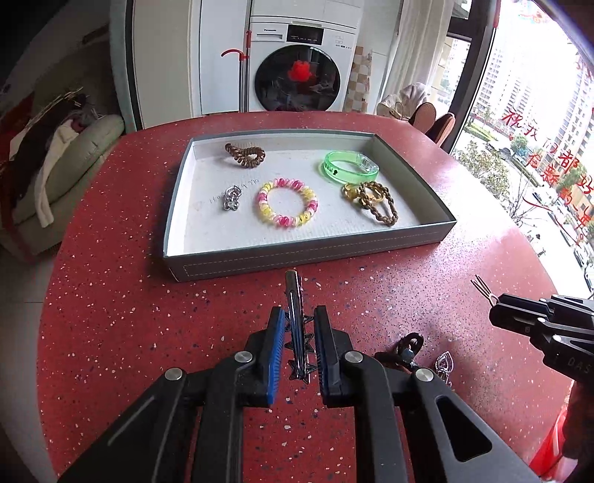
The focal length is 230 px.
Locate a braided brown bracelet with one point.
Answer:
[373,203]

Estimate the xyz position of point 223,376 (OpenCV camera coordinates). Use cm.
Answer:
(-2.5, 4.1, 6.5)

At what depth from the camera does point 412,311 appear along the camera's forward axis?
0.597ft

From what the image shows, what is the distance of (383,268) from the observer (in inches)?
8.19

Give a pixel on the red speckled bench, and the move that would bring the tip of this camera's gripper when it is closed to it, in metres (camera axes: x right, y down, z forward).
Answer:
(111,316), offset (-0.164, 0.020, 0.014)

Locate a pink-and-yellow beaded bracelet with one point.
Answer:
(287, 207)

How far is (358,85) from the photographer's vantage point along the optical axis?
1.14 m

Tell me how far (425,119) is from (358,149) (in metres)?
0.77

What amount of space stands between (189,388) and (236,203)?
0.19 metres

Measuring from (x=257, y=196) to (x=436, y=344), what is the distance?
233mm

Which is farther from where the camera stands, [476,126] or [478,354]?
[476,126]

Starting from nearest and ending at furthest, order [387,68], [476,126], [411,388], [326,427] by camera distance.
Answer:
[411,388]
[326,427]
[387,68]
[476,126]

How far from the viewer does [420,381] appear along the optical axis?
0.06 meters

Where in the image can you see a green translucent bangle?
(349, 166)

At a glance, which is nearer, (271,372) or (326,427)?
(271,372)

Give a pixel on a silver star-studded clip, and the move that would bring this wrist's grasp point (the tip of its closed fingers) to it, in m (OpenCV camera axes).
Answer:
(296, 327), offset (-0.001, 0.006, -0.009)

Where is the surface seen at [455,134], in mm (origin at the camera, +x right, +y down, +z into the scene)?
(885, -677, 943)

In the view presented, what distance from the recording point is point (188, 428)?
2.03 inches

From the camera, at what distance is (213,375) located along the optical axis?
0.07 metres

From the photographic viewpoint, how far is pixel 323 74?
39.70 inches

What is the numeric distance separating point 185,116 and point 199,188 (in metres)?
0.89

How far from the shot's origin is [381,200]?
25.3 cm

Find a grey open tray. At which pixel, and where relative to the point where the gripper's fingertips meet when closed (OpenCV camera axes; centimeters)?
(308, 256), offset (0.8, -3.2, 6.0)
